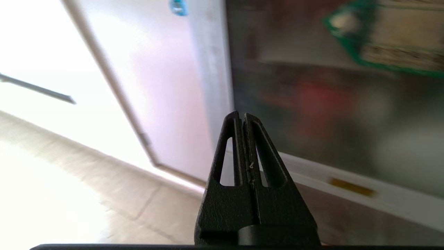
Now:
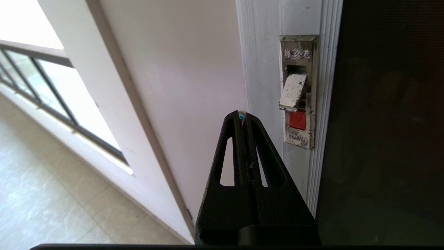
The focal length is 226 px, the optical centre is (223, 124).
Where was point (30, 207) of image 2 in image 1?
out of view
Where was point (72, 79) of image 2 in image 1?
out of view
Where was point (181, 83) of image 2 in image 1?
out of view
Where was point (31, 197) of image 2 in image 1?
out of view
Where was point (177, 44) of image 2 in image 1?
out of view
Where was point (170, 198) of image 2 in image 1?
[124, 124]
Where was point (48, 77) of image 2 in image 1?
out of view
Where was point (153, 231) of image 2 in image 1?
[113, 170]
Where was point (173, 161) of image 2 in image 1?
[121, 81]
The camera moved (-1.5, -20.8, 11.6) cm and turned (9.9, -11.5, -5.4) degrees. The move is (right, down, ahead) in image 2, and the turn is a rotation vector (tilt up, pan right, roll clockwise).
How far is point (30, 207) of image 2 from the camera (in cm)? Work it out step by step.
Same point in image 1: out of view, so can't triangulate
Estimated depth ≈ 202.6 cm
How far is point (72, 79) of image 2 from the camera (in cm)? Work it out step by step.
Same point in image 1: out of view, so can't triangulate
Estimated depth ≈ 145.6 cm
